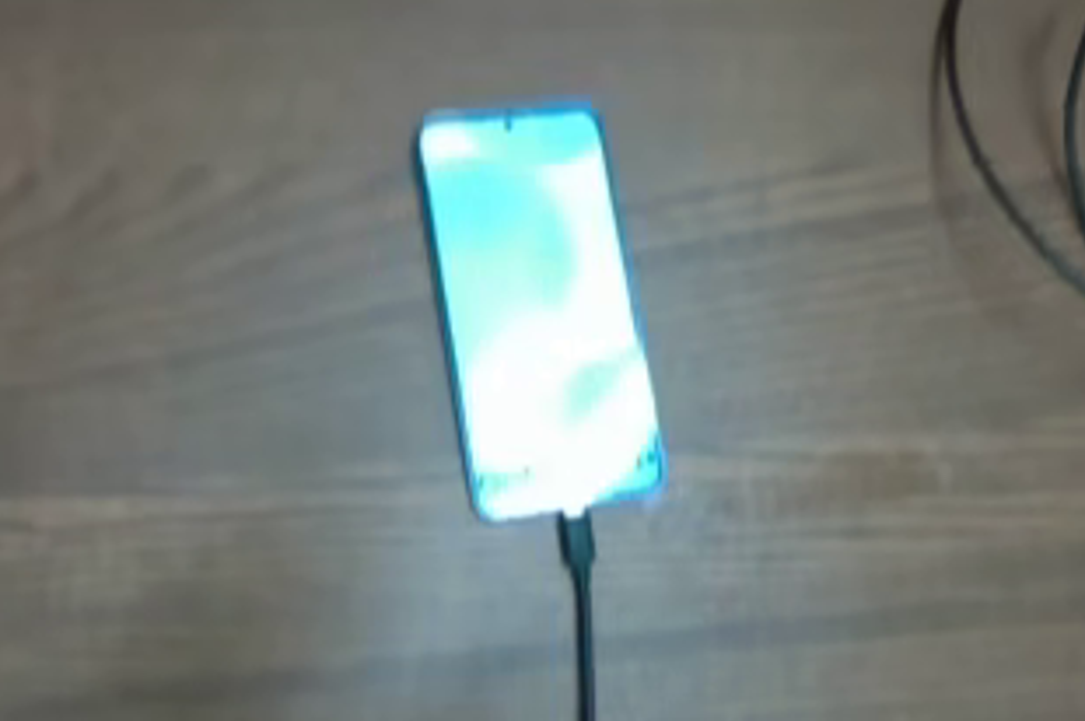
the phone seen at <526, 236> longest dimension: 6.4 in
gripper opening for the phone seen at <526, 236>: 2.9 in
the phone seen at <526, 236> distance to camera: 17.6 in
